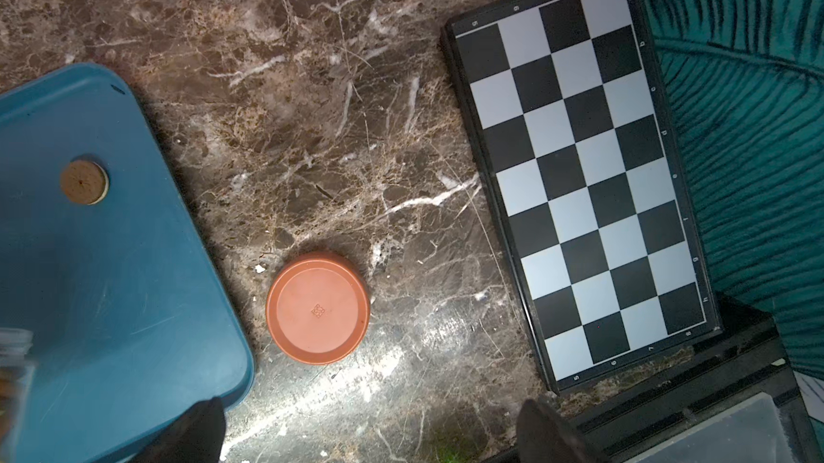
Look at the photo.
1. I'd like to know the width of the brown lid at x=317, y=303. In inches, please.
3.1 inches
